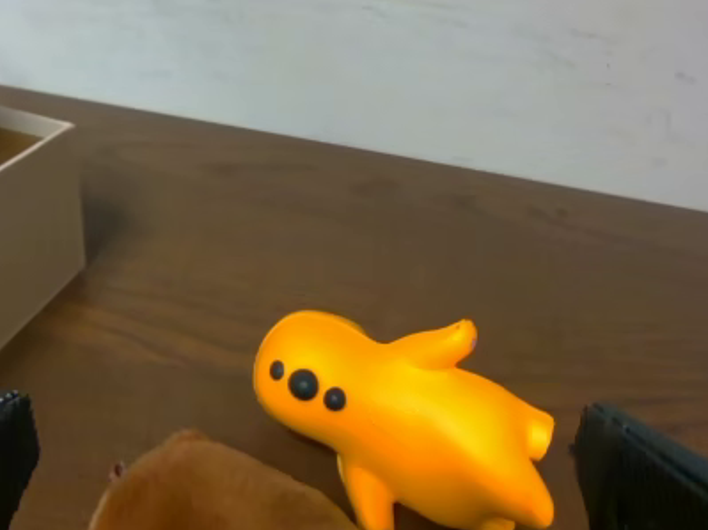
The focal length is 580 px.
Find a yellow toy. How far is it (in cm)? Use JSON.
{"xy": [433, 435], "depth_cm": 23.5}
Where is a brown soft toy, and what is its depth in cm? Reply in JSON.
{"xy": [196, 500], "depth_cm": 19.5}
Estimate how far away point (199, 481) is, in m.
0.198
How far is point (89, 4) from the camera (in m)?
0.577
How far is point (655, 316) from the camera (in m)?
0.430
